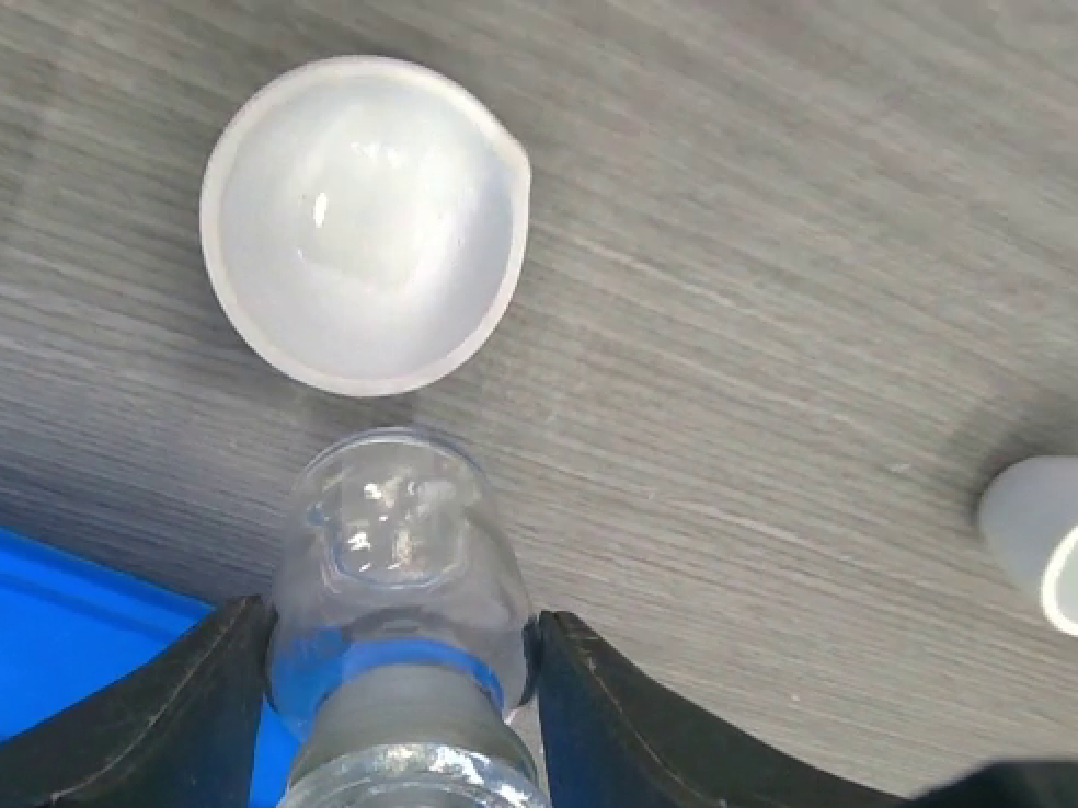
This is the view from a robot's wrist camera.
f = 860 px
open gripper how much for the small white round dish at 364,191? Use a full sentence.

The small white round dish at 364,191 is roughly 6cm across.

